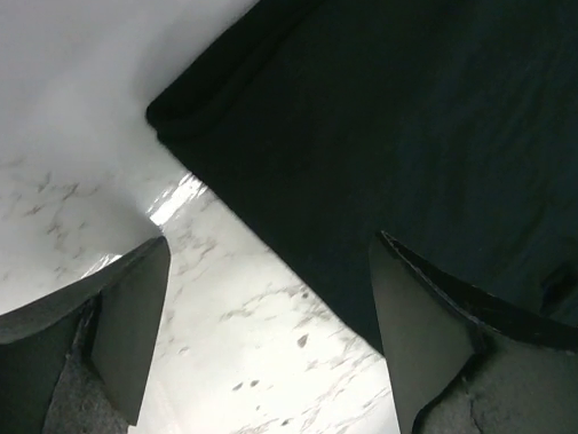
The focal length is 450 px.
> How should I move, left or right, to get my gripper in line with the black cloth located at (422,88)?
Right.
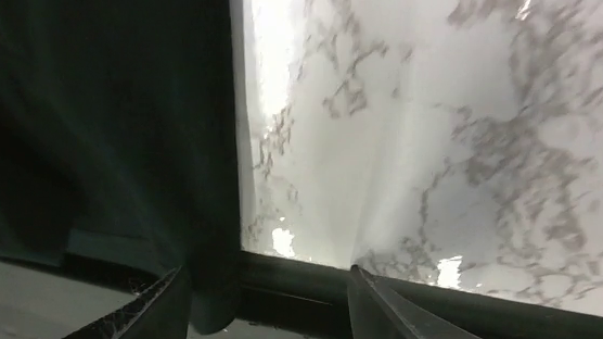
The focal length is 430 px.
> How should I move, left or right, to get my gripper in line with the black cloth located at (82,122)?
Left.
